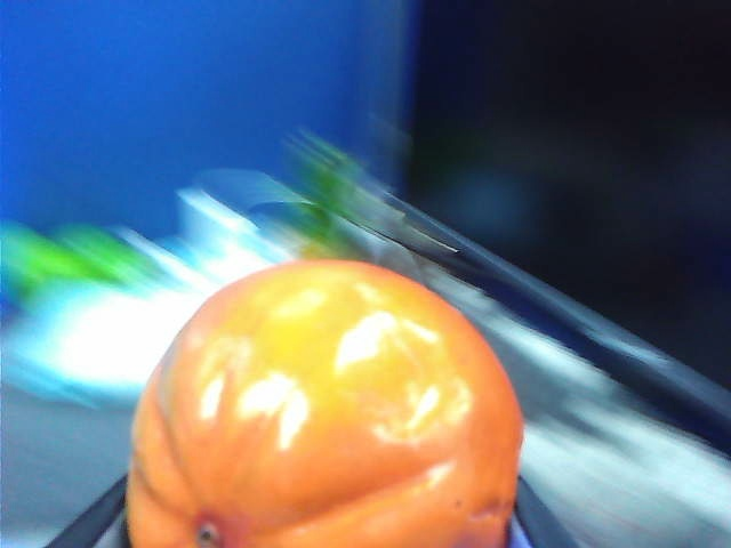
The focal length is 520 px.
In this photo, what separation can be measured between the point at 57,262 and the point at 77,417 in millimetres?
197

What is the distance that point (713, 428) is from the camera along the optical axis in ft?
1.706

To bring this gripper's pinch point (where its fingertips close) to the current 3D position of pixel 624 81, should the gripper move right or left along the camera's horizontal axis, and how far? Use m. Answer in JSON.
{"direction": "right", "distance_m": 0.180}

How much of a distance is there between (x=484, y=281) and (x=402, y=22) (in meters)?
0.341

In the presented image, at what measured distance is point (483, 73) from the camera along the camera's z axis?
437 millimetres

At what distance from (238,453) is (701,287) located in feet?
1.269

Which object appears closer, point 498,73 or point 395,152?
point 498,73

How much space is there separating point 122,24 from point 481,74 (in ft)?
1.302

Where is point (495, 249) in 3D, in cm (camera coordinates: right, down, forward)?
(11.8, -2.2, 50.0)

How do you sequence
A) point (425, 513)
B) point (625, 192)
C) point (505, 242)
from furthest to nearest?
point (505, 242) > point (625, 192) > point (425, 513)

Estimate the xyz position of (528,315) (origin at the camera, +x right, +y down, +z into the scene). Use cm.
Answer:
(19.3, 5.4, 64.3)

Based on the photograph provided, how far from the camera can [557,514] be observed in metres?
0.454

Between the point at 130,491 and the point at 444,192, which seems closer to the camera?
the point at 130,491

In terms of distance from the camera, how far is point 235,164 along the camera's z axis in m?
0.724

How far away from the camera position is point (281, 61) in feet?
2.222

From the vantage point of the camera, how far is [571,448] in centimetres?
50.1

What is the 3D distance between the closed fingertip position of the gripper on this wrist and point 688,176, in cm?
34.8

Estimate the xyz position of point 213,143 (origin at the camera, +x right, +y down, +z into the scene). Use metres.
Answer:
(-0.211, -0.171, 0.690)

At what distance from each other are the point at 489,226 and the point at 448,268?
0.697 ft

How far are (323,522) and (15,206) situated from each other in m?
0.678

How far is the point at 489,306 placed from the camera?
0.650 m

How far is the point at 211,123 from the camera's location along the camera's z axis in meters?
0.675

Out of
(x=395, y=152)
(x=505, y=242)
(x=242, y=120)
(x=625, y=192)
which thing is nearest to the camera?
(x=625, y=192)

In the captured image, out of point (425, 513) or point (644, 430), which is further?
point (644, 430)

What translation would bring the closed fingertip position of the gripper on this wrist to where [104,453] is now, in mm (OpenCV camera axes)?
(-230, 125, 371)

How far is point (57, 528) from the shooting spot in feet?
1.350

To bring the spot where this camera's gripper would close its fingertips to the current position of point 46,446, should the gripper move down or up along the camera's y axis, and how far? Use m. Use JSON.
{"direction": "down", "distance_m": 0.119}
